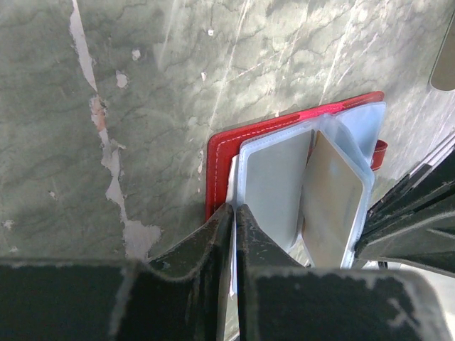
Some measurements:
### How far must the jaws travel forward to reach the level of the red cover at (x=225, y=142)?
12 mm

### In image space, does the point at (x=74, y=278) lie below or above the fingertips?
below

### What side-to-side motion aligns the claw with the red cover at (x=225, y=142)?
left: 3 mm

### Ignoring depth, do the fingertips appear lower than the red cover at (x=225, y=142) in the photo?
yes

